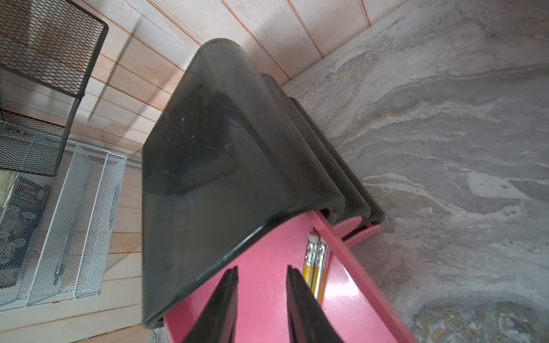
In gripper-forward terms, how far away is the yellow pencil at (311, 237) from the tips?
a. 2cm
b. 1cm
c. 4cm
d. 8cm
c.
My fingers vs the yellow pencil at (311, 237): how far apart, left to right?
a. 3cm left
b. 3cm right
b.
